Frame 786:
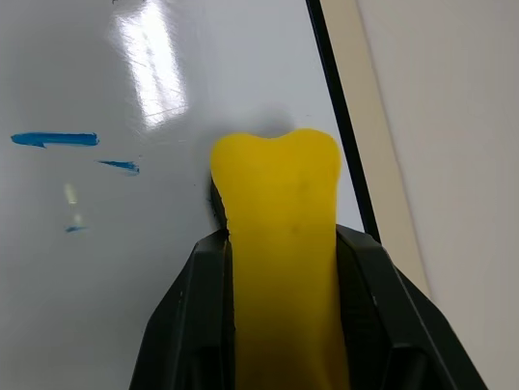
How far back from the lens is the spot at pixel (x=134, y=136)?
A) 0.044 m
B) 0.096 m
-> B)
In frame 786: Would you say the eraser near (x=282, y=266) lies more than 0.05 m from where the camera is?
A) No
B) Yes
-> B)
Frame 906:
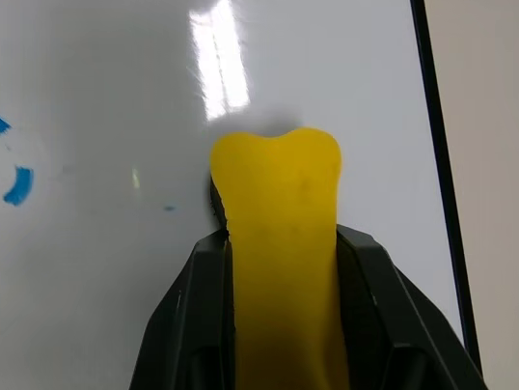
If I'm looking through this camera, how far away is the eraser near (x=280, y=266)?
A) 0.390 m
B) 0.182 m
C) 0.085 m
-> C)
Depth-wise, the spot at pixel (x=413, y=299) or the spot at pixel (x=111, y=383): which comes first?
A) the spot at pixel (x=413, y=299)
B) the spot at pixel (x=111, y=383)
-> A)
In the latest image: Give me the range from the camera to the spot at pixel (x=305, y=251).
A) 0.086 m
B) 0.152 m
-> A)
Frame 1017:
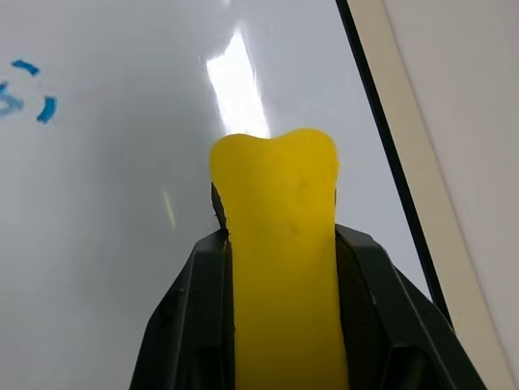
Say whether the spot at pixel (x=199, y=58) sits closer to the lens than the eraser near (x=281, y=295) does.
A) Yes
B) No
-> B)
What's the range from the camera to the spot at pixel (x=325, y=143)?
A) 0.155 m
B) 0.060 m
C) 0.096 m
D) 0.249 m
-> C)
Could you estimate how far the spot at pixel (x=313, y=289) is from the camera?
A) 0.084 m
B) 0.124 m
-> A)
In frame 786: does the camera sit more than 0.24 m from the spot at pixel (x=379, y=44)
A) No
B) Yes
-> A)
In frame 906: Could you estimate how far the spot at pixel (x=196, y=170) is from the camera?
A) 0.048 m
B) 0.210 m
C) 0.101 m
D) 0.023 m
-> C)
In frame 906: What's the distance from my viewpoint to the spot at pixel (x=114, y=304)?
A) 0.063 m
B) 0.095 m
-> B)
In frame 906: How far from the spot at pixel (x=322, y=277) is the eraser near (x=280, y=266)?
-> 0.010 m
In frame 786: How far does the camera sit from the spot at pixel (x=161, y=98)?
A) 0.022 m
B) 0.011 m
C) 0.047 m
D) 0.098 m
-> D)
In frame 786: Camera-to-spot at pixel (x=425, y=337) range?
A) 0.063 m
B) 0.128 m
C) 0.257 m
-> A)
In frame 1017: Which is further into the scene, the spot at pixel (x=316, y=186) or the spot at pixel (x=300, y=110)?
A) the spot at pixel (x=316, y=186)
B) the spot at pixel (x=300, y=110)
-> B)
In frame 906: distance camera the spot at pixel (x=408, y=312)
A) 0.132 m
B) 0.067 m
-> B)
